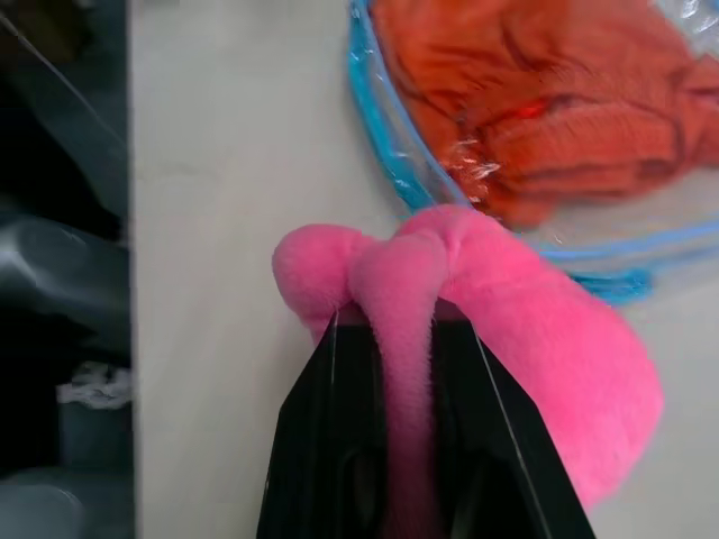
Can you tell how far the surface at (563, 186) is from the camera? 21.4 centimetres.
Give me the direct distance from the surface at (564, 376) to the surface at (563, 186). 15.2 centimetres.
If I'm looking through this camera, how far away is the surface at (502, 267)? 10.6 centimetres.
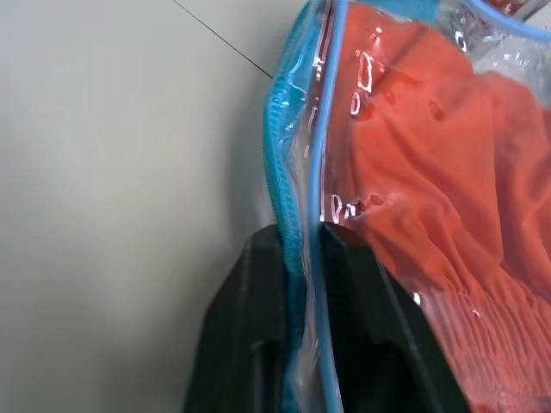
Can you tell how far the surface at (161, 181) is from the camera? 12.1 centimetres.
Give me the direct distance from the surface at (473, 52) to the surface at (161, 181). 14.3 centimetres.
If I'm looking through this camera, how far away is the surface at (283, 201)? 8.8 centimetres.
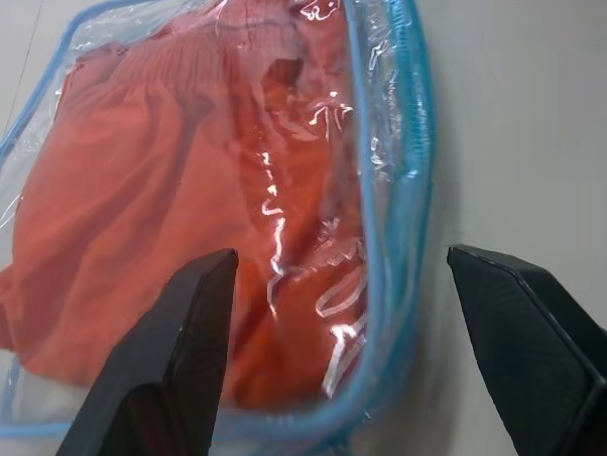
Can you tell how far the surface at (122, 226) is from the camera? 14.4 centimetres.
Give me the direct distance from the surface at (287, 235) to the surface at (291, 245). 0.4 centimetres.
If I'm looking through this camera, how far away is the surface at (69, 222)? 14.7 centimetres.
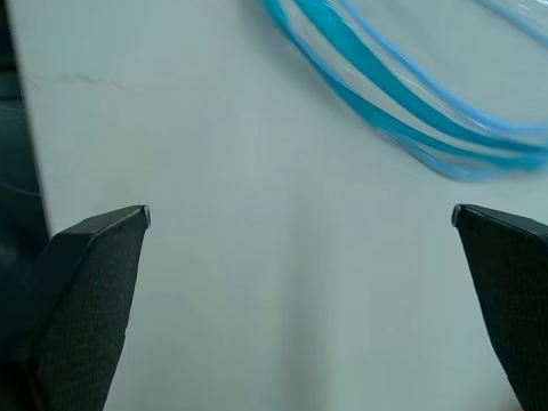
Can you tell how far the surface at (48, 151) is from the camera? 22.6 centimetres.
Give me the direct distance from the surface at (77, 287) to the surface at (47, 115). 20.8 centimetres.
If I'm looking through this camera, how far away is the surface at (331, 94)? 26.6 centimetres.
